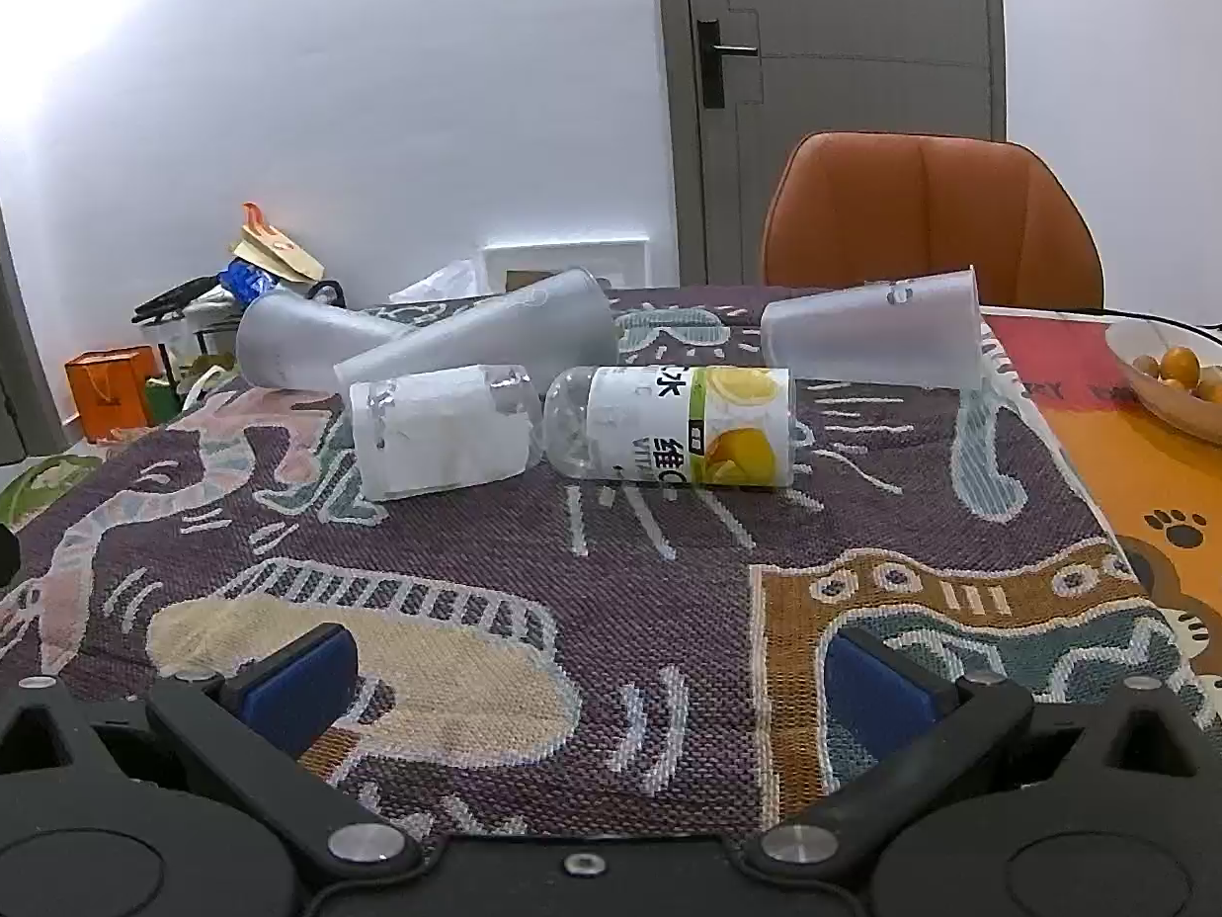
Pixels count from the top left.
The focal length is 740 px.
proximity winner the plastic bottle seen at [660, 424] vs the bowl: the plastic bottle
the plastic bottle seen at [660, 424] tip-to-tip length: 13.0 cm
the plastic bottle seen at [660, 424] width across: 6.1 cm
